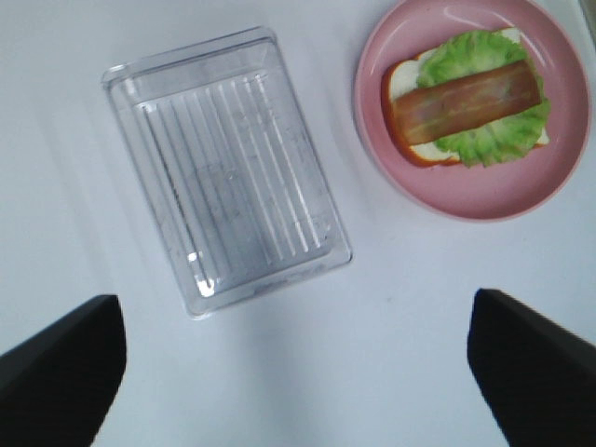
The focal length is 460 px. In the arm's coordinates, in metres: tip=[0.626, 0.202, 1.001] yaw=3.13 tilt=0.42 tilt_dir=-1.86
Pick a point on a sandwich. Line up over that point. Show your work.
Sandwich: at (467, 102)
Spot straight below the gripper: (250, 250)
Gap right in the picture ≈ 0.177 m
Gap up in the picture ≈ 0.128 m
Picture right, in the arm's axes = (cos(yaw), sin(yaw)) = (cos(3.13), sin(3.13)) = (-1.000, 0.012)
Picture up, in the arm's axes = (-sin(yaw), cos(yaw)) = (-0.012, -1.000)
Move = gap right · picture right + gap up · picture up = 0.177 · (-1.000, 0.012) + 0.128 · (-0.012, -1.000) = (-0.179, -0.126) m
New position = tip + move = (0.626, 0.202) + (-0.179, -0.126) = (0.447, 0.076) m
Distance to move = √((-0.179)² + (-0.126)²) = 0.219 m
Lined up before the move (within 0.02 m)? 0.219 ≥ 0.02, so no
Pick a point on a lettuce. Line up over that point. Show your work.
Lettuce: at (504, 140)
Spot straight below the gripper: (250, 250)
Gap right in the picture ≈ 0.213 m
Gap up in the picture ≈ 0.098 m
Picture right, in the arm's axes = (cos(yaw), sin(yaw)) = (cos(3.13), sin(3.13)) = (-1.000, 0.012)
Picture up, in the arm's axes = (-sin(yaw), cos(yaw)) = (-0.012, -1.000)
Move = gap right · picture right + gap up · picture up = 0.213 · (-1.000, 0.012) + 0.098 · (-0.012, -1.000) = (-0.214, -0.095) m
New position = tip + move = (0.626, 0.202) + (-0.214, -0.095) = (0.412, 0.107) m
Distance to move = √((-0.214)² + (-0.095)²) = 0.234 m
Lined up before the move (within 0.02 m)? 0.234 ≥ 0.02, so no
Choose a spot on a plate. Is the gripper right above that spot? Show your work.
Plate: at (497, 191)
Spot straight below the gripper: (250, 250)
Gap right in the picture ≈ 0.217 m
Gap up in the picture ≈ 0.056 m
Picture right, in the arm's axes = (cos(yaw), sin(yaw)) = (cos(3.13), sin(3.13)) = (-1.000, 0.012)
Picture up, in the arm's axes = (-sin(yaw), cos(yaw)) = (-0.012, -1.000)
Move = gap right · picture right + gap up · picture up = 0.217 · (-1.000, 0.012) + 0.056 · (-0.012, -1.000) = (-0.218, -0.053) m
New position = tip + move = (0.626, 0.202) + (-0.218, -0.053) = (0.408, 0.149) m
Distance to move = √((-0.218)² + (-0.053)²) = 0.224 m
Lined up (within 0.02 m)? 0.224 ≥ 0.02, so no
